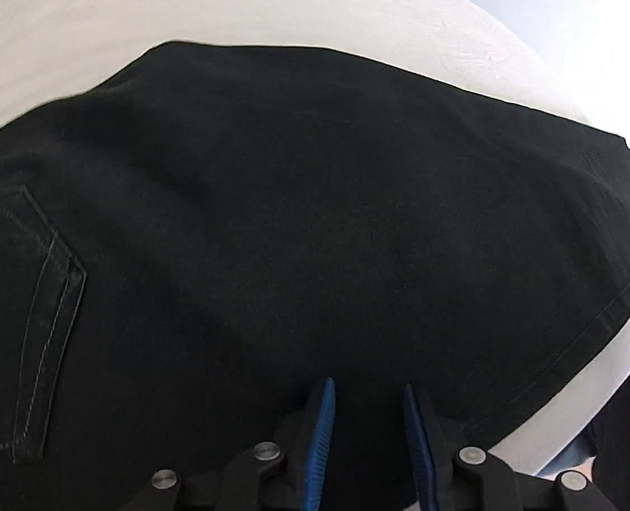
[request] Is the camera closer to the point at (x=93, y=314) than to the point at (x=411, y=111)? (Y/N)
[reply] Y
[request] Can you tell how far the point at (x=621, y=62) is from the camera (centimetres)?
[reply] 73.7
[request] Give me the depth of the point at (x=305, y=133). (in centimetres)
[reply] 18.9
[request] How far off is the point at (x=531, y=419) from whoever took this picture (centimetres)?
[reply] 12.3
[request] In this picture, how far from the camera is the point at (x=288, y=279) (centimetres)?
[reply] 14.5
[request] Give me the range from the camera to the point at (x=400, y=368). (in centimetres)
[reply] 13.3
